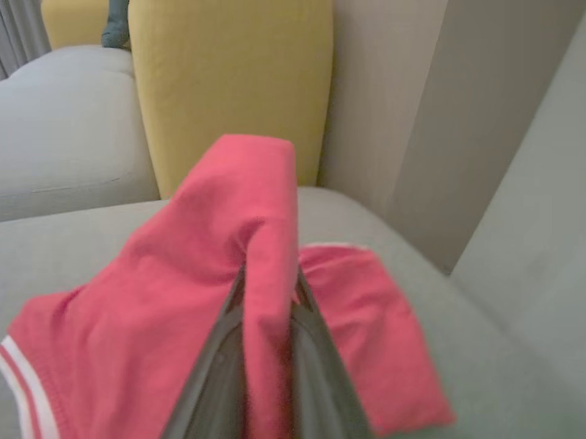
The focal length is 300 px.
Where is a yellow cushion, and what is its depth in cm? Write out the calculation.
Location: (235, 86)
Edge pixels: (138, 99), (329, 99)
Size in the image = 329 − 138 = 191 px
True size ≈ 30.8 cm
Depth = focal length × true size / size in the image = 300 × 30.8 / 191 = 48.4 cm
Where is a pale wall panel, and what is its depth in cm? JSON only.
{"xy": [456, 121], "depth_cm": 40.6}
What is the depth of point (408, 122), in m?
0.39
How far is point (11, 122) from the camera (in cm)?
66.9
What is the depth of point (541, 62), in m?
0.40
